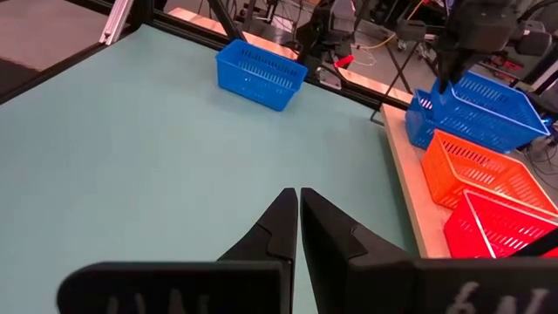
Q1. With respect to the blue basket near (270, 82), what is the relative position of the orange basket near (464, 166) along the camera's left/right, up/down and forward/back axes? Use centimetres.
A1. Right by 30.3 centimeters, then down by 13.8 centimeters, then back by 3.4 centimeters

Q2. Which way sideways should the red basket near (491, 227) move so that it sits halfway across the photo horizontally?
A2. Left

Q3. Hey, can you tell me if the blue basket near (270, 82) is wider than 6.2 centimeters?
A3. Yes

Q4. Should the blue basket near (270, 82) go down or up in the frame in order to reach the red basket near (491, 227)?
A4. Down

